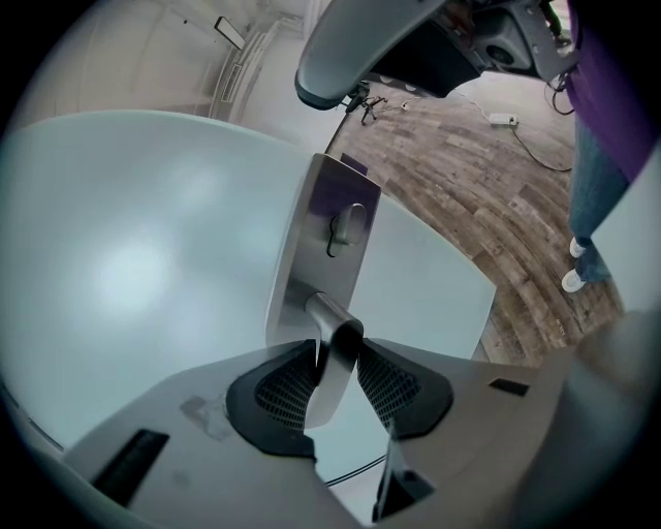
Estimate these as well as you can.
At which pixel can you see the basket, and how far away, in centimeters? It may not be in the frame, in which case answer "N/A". N/A
Work out how far point 346,253 is from point 388,177. Tell me briefly. As the crow flies, point 346,253 to point 388,177 is 189cm.
Which is further off, point 464,229 or point 304,309? Use a full sentence. When point 464,229 and point 304,309 are compared by camera distance, the farther is point 464,229.
Locate a steel plate with one point. It may not be in the frame, in which case answer "N/A". 324,239
